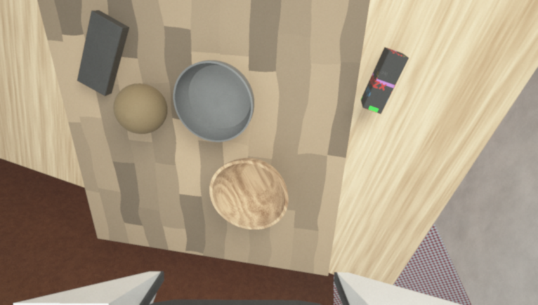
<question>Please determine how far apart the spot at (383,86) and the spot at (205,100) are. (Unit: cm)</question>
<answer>22.7 centimetres</answer>
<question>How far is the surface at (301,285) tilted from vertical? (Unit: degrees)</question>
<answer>0 deg</answer>
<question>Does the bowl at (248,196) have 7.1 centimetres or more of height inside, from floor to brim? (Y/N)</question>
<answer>N</answer>
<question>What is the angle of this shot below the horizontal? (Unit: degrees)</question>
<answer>63 deg</answer>
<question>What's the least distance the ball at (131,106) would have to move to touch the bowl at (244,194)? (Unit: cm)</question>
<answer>9.7 centimetres</answer>
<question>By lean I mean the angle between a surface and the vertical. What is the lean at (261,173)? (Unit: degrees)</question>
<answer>90 deg</answer>
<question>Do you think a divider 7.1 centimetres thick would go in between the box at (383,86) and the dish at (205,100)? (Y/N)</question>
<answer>Y</answer>
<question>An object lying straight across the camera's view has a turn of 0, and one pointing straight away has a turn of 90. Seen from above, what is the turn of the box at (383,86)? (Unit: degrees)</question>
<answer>73 deg</answer>
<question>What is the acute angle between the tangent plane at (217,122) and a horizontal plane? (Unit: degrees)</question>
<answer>0 deg</answer>
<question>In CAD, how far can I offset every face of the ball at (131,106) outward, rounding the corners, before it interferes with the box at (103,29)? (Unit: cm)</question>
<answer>3.0 centimetres</answer>
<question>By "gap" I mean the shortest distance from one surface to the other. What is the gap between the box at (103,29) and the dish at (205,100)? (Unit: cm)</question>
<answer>9.1 centimetres</answer>
